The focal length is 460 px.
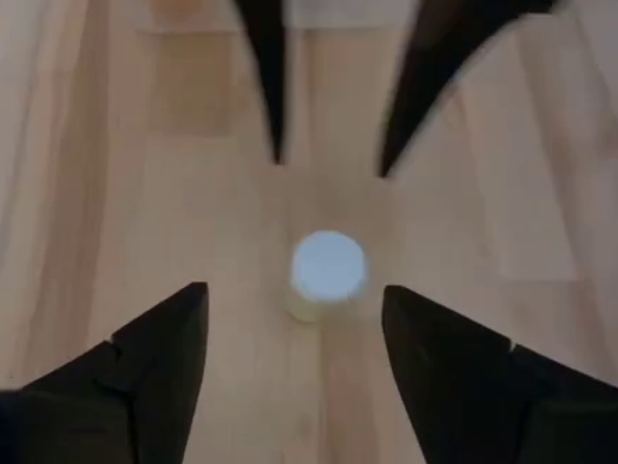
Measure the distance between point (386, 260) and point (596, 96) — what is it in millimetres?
177

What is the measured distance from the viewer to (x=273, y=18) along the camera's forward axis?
5.88 inches

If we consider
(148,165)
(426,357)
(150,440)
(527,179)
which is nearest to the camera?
(150,440)

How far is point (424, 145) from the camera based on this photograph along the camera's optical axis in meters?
0.265

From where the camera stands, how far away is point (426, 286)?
23.4 cm

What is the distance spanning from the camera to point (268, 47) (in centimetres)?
15.5

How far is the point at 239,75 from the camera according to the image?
10.48 inches

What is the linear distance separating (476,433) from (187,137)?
0.214 meters

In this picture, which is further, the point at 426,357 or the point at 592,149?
the point at 592,149

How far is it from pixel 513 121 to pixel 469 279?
0.344 ft

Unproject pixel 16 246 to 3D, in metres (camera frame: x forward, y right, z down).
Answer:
(0.211, -0.145, 0.007)

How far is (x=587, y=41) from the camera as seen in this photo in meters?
0.311

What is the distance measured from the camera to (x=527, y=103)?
28.6cm

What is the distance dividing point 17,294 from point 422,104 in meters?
0.197

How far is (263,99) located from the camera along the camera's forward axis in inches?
6.59

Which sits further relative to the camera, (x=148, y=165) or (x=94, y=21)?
(x=94, y=21)

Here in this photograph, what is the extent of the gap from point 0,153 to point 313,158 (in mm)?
170

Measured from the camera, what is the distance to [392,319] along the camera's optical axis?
4.05 inches

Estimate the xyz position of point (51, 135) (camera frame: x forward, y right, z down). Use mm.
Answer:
(236, -141, -53)

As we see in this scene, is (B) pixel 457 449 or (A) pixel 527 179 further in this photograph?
(A) pixel 527 179

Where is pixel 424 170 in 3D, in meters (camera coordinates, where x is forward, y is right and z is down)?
(0.258, 0.063, -0.034)

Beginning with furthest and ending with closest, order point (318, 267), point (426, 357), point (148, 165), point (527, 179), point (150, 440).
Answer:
point (527, 179) > point (148, 165) > point (318, 267) > point (426, 357) > point (150, 440)

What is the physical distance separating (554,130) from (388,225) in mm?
123
